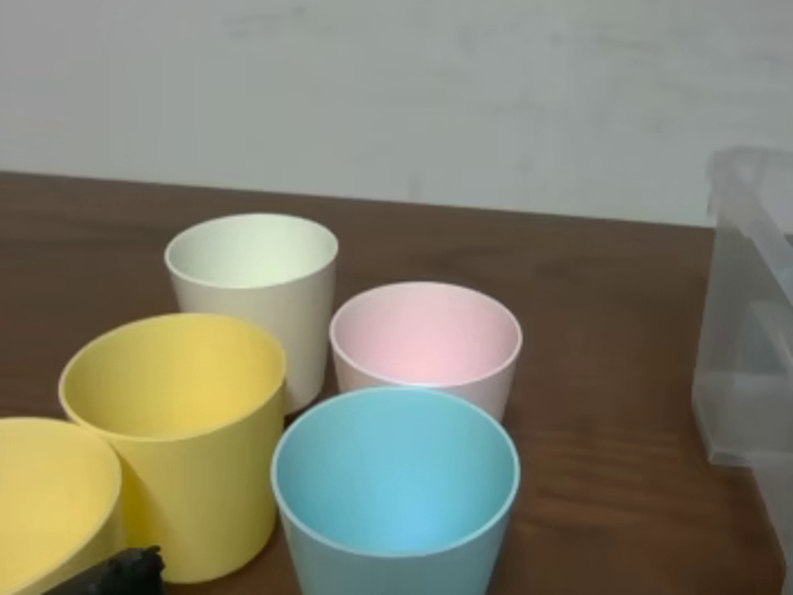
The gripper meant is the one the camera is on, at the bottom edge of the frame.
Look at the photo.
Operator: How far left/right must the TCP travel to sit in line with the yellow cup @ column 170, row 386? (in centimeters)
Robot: 14.3cm left, approximately.
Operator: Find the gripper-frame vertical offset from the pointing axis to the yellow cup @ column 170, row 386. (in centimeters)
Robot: You'd move 8.9cm down.
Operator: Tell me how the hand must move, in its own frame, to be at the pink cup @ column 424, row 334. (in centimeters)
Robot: Measured from the fingertips in the gripper frame, the pink cup @ column 424, row 334 lies 4.0cm left, 9.5cm down and 25.8cm forward.
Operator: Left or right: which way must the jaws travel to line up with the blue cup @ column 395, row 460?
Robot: The answer is left.
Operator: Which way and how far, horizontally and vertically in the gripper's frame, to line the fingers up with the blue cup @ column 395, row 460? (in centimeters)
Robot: It's 4.1cm left and 9.7cm down in the gripper's frame.
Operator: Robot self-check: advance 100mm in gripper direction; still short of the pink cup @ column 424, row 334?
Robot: Yes.
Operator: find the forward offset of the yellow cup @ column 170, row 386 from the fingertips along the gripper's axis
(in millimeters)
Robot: The yellow cup @ column 170, row 386: 198mm.
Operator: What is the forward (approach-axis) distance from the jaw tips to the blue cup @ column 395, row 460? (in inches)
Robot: 6.1in along the approach axis.
